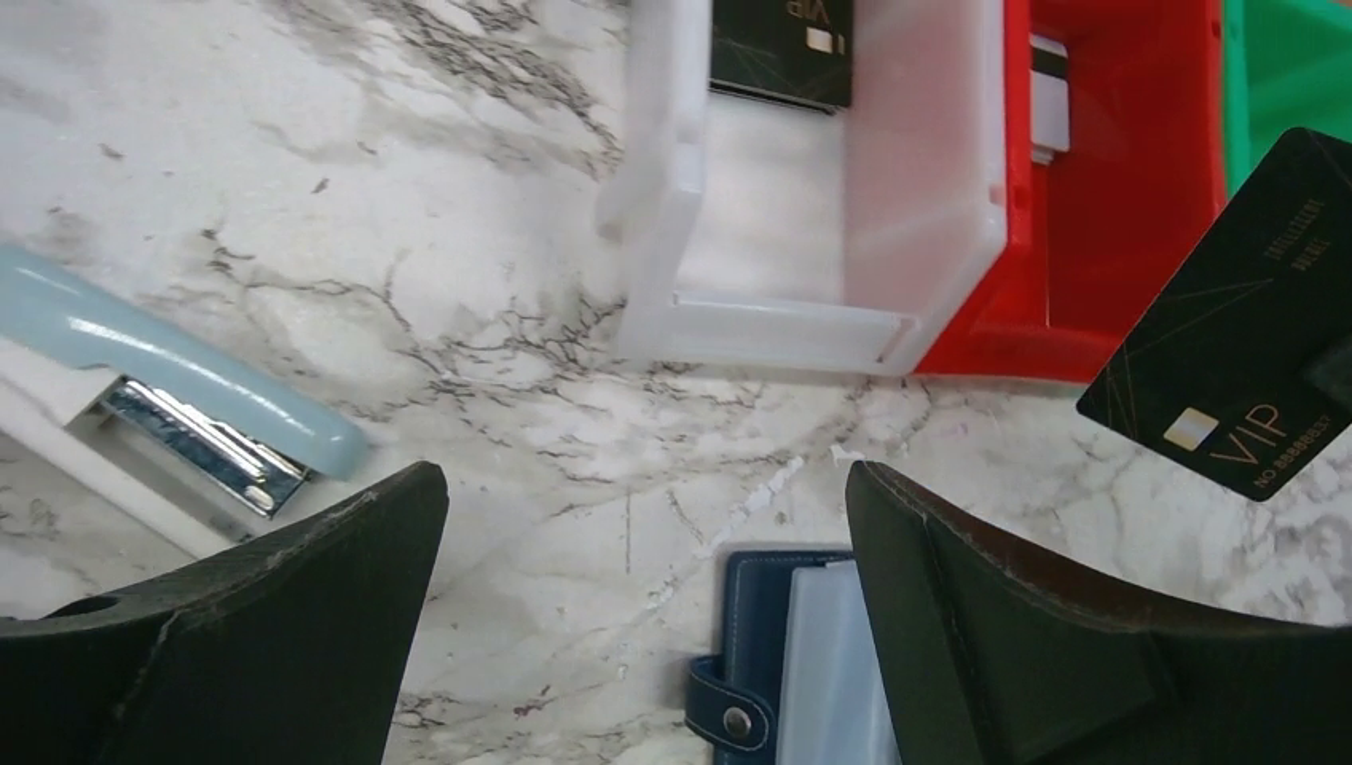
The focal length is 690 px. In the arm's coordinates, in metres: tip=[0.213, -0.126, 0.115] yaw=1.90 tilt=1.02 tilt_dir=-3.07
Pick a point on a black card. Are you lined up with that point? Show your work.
Black card: pixel (782, 54)
Spot straight below the gripper: (547, 469)
Gap right in the image: about 0.089 m
Gap up in the image: about 0.166 m
Image right, in the arm's axes = (cos(yaw), sin(yaw)) = (cos(1.90), sin(1.90)) = (-0.323, 0.946)
Image up, in the arm's axes = (-sin(yaw), cos(yaw)) = (-0.946, -0.323)
Move = gap right * image right + gap up * image up = 0.089 * (-0.323, 0.946) + 0.166 * (-0.946, -0.323) = (-0.186, 0.031) m
Target = tip + move = (0.213, -0.126) + (-0.186, 0.031) = (0.027, -0.095) m
Distance to move = sqrt((-0.186)^2 + 0.031^2) = 0.189 m
Lined up (within 0.02 m)? 0.189 >= 0.02, so no
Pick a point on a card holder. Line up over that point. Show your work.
Card holder: pixel (762, 569)
Spot straight below the gripper: (547, 469)
Gap right in the image: about 0.080 m
Gap up in the image: about -0.038 m
Image right, in the arm's axes = (cos(yaw), sin(yaw)) = (cos(1.90), sin(1.90)) = (-0.323, 0.946)
Image up, in the arm's axes = (-sin(yaw), cos(yaw)) = (-0.946, -0.323)
Move = gap right * image right + gap up * image up = 0.080 * (-0.323, 0.946) + (-0.038) * (-0.946, -0.323) = (0.010, 0.088) m
Target = tip + move = (0.213, -0.126) + (0.010, 0.088) = (0.223, -0.038) m
Distance to move = sqrt(0.010^2 + 0.088^2) = 0.089 m
Already lined up (within 0.02 m)? 0.089 >= 0.02, so no
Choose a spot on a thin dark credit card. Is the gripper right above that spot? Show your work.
Thin dark credit card: pixel (1223, 386)
Spot straight below the gripper: (547, 469)
Gap right in the image: about 0.150 m
Gap up in the image: about 0.023 m
Image right, in the arm's axes = (cos(yaw), sin(yaw)) = (cos(1.90), sin(1.90)) = (-0.323, 0.946)
Image up, in the arm's axes = (-sin(yaw), cos(yaw)) = (-0.946, -0.323)
Move = gap right * image right + gap up * image up = 0.150 * (-0.323, 0.946) + 0.023 * (-0.946, -0.323) = (-0.070, 0.134) m
Target = tip + move = (0.213, -0.126) + (-0.070, 0.134) = (0.143, 0.008) m
Distance to move = sqrt((-0.070)^2 + 0.134^2) = 0.151 m
Lined up (within 0.02 m)? 0.151 >= 0.02, so no
